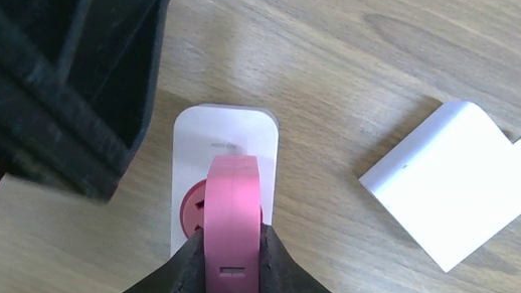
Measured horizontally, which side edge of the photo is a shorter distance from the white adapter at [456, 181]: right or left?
Right
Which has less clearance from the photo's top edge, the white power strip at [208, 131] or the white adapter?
The white power strip
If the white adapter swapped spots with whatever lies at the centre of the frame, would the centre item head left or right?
Right
